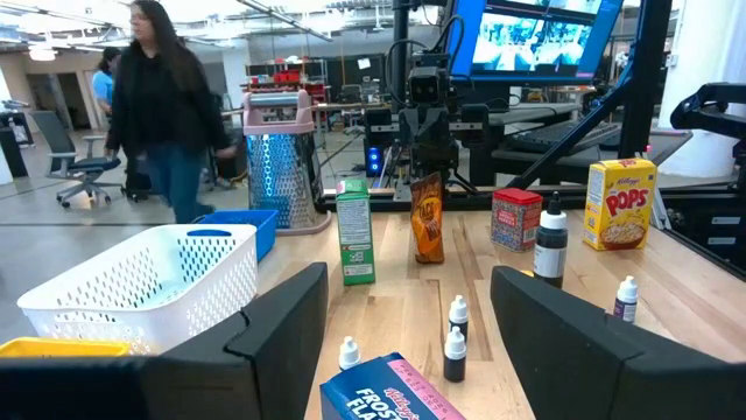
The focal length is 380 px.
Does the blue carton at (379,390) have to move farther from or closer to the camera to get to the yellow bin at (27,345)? Farther
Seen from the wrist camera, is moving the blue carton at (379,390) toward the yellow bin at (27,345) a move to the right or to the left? Left
